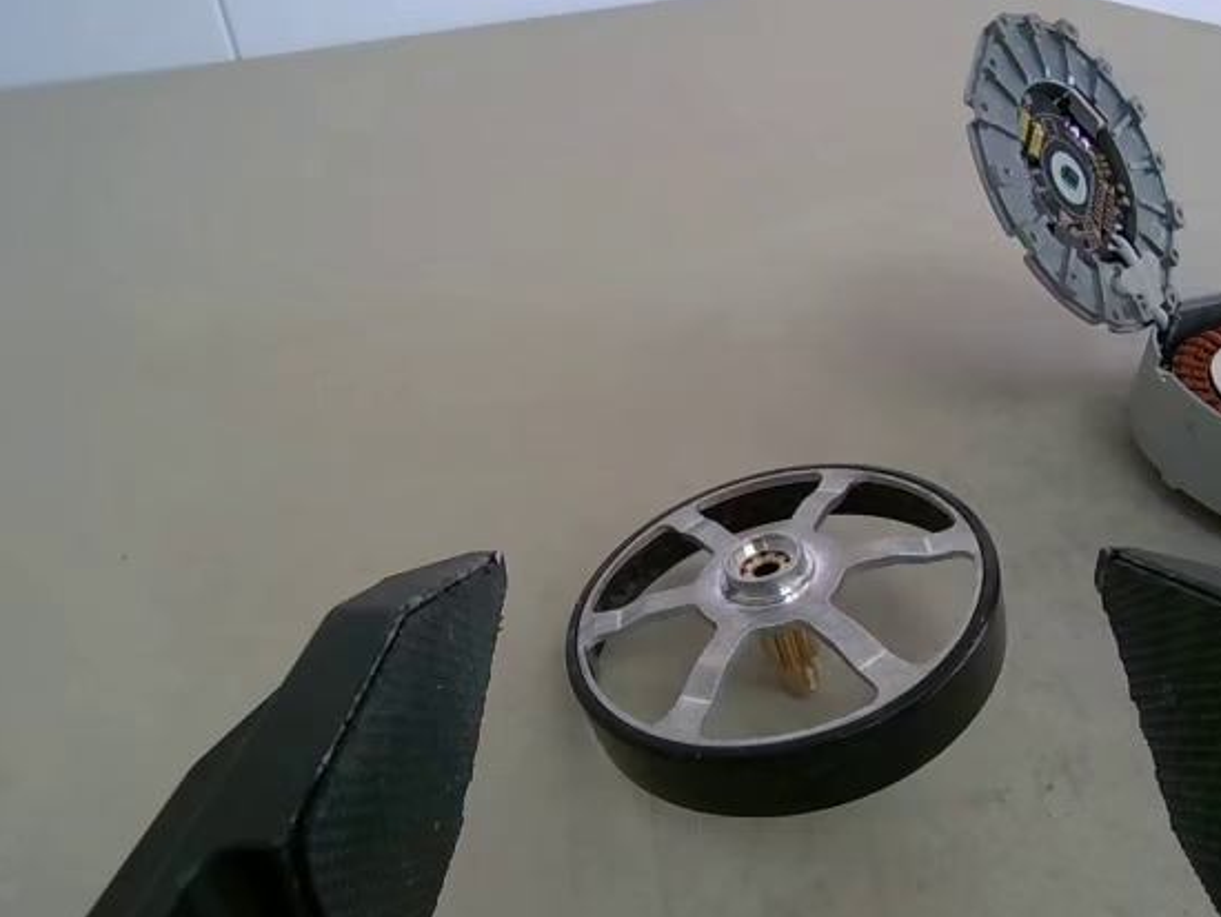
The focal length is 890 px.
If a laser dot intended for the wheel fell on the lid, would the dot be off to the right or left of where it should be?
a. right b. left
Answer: a.
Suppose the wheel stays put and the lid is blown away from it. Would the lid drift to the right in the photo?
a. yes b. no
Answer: a.
